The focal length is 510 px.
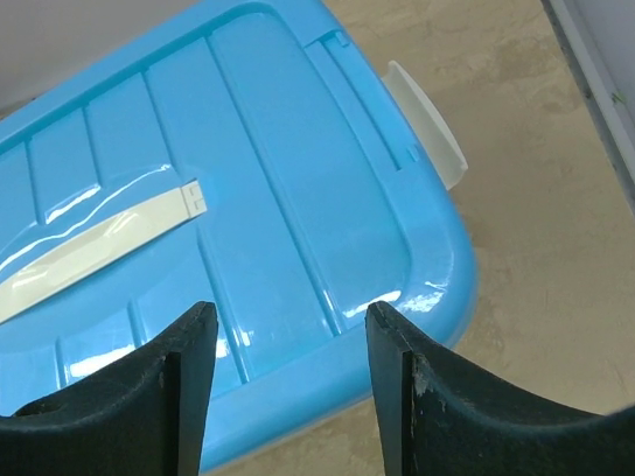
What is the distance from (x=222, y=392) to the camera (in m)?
0.193

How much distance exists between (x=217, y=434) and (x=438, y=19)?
0.423 m

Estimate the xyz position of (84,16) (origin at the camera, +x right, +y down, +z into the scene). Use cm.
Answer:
(-25.0, -23.7, 53.4)

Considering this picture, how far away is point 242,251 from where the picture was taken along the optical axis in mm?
218

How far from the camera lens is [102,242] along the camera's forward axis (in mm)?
241

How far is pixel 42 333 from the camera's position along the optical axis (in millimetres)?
232

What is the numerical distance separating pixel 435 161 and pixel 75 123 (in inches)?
7.83

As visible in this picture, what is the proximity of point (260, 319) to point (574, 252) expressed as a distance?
10.10 inches

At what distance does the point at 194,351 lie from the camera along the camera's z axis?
11.3 centimetres

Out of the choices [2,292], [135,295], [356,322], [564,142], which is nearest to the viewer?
[356,322]

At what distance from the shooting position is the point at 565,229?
366 millimetres

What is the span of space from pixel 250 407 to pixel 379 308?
7.9 centimetres

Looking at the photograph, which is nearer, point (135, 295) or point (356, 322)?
point (356, 322)

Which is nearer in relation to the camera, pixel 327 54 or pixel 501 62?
pixel 327 54

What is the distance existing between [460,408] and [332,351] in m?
0.116

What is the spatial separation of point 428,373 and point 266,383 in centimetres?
10.9

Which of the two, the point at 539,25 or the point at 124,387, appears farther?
the point at 539,25

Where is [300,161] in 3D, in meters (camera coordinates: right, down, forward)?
(-0.008, -0.034, 0.227)

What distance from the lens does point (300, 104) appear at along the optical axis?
24.0cm

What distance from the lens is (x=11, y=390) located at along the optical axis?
0.738ft

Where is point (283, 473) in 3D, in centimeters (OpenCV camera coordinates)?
(-2.5, 16.8, 35.3)

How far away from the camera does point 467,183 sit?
0.401 meters

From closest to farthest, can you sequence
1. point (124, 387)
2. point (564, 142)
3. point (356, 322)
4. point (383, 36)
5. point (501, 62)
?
point (124, 387) → point (356, 322) → point (564, 142) → point (501, 62) → point (383, 36)
